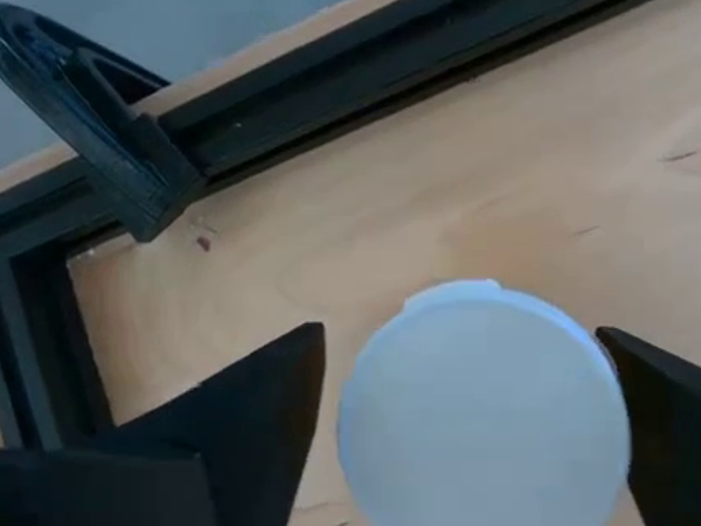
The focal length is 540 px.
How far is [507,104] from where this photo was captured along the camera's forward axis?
141 mm

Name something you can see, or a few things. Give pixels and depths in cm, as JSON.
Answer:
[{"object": "white cap", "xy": [482, 413], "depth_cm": 7.8}]

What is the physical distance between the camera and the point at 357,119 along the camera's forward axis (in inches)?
5.91

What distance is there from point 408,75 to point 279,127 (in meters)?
0.037

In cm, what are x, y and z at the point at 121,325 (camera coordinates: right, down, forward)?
(-7.2, 2.0, 17.9)

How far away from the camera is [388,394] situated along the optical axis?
0.271ft

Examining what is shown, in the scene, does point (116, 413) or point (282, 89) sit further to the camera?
point (116, 413)

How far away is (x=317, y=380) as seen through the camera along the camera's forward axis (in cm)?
9.9

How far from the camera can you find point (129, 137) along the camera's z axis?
0.478 ft

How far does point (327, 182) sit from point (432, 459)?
0.314 feet

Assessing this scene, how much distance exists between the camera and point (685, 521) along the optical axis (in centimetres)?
7.3

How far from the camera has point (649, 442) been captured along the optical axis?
0.267 ft

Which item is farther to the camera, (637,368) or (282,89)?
(282,89)

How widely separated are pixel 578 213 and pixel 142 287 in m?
0.133

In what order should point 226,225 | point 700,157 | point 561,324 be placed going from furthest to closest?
point 226,225
point 700,157
point 561,324

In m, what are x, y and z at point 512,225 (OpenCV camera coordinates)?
(0.044, -0.010, 0.141)

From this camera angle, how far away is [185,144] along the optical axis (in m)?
0.152

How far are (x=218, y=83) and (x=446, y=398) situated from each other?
12.0 cm
